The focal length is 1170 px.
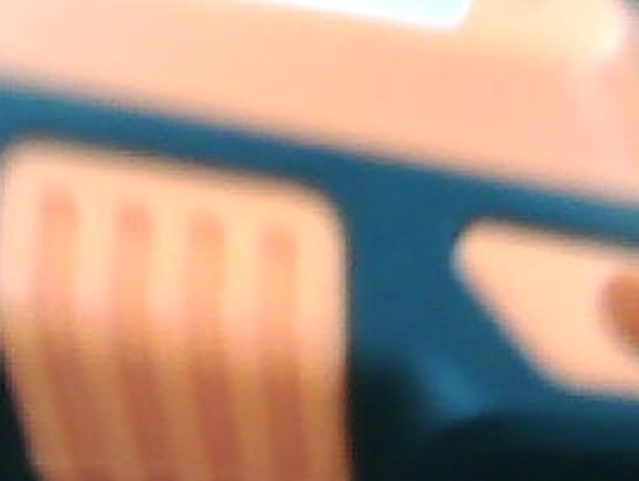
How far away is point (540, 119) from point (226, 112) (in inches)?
0.62

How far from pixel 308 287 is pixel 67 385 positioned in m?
0.01

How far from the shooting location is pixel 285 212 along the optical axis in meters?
0.05

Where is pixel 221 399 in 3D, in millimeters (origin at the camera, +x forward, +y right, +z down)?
(54, -5, 7)

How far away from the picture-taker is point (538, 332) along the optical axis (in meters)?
0.05

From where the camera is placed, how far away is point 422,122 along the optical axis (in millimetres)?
57

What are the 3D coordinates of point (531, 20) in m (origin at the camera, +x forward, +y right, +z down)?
(0.062, 0.011, -0.012)

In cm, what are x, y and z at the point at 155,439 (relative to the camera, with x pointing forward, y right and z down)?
(5.6, -0.8, 1.0)

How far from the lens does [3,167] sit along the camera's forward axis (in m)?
0.05

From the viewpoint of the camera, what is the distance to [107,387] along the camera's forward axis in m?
0.05

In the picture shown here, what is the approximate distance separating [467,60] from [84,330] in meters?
0.02

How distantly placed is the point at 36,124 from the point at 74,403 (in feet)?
0.04

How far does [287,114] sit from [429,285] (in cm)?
1.0

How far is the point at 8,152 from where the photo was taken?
52mm

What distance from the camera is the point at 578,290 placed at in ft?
0.18

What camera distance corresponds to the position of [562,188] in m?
0.06

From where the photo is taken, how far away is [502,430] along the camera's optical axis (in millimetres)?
53
